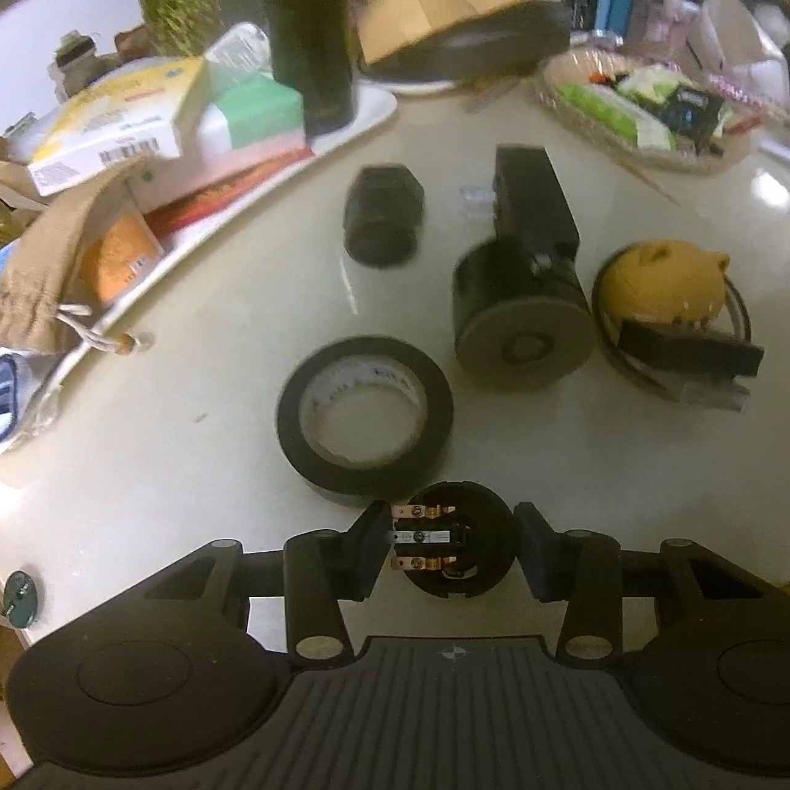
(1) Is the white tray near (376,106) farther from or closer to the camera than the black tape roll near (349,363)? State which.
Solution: farther
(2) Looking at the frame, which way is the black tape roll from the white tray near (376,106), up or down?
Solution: down
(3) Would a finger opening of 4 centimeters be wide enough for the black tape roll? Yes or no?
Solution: no
